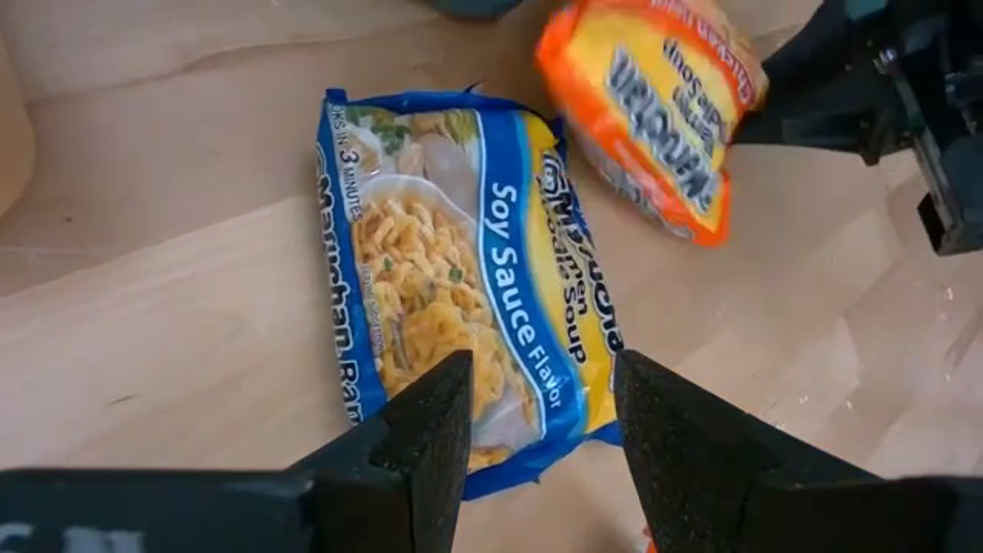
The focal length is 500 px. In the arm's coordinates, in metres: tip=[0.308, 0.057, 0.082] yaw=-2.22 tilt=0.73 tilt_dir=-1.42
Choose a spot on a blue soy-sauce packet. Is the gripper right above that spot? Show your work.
Blue soy-sauce packet: at (460, 292)
Spot straight below the gripper: (398, 364)
Offset right in the picture ≈ 0.002 m
Offset up in the picture ≈ 0.022 m
Picture right, in the arm's axes = (cos(yaw), sin(yaw)) = (cos(-2.22), sin(-2.22)) = (-0.605, -0.797)
Picture up, in the arm's axes = (-sin(yaw), cos(yaw)) = (0.797, -0.605)
Move = offset right · picture right + offset up · picture up = 0.002 · (-0.605, -0.797) + 0.022 · (0.797, -0.605) = (0.016, -0.015) m
New position = tip + move = (0.308, 0.057) + (0.016, -0.015) = (0.324, 0.042) m
Length of the move = √(0.016² + (-0.015)²) = 0.022 m
Lined up (within 0.02 m)? 0.022 ≥ 0.02, so no
